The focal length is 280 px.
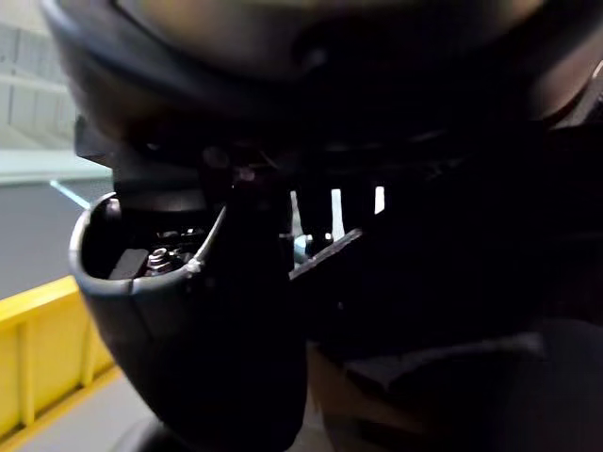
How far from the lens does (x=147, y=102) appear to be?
5.5 cm

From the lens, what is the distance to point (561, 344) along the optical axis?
6.7 cm

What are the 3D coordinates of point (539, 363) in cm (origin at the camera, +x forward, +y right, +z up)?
(6.8, 5.6, -3.2)

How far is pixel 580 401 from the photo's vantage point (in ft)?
0.224

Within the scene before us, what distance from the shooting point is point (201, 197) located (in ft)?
0.223

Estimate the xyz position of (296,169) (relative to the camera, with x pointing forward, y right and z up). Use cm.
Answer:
(6.4, -0.3, 1.4)

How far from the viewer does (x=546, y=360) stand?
6.8 cm

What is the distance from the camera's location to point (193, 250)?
6.3 centimetres

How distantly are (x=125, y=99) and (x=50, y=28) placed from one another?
0.64 inches

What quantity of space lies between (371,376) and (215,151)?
7.2 cm

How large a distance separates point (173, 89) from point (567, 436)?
12.1 centimetres

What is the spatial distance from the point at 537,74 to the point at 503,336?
0.059 metres

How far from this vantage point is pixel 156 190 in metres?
0.068

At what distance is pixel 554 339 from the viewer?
6.7 centimetres

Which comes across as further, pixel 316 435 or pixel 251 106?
pixel 316 435

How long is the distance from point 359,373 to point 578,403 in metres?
0.054

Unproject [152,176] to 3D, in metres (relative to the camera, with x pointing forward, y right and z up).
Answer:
(0.067, -0.037, 0.013)

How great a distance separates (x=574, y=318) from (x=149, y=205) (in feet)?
0.347

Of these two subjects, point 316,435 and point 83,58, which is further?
point 316,435

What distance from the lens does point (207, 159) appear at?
0.209 feet

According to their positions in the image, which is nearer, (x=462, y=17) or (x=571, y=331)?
(x=462, y=17)
